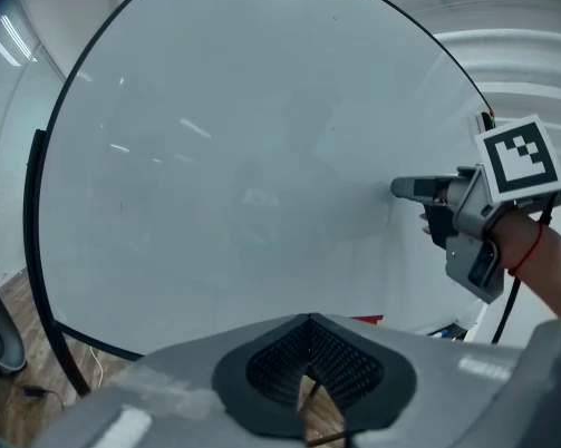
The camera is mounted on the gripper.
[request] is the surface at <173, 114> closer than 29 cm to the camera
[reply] yep
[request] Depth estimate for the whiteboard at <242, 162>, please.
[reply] 18.8 cm
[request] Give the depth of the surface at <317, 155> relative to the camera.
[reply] 20.1 cm
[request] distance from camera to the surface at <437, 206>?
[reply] 14.5 cm
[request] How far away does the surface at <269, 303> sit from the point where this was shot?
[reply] 21.1 cm
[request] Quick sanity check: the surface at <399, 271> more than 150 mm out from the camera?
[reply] yep
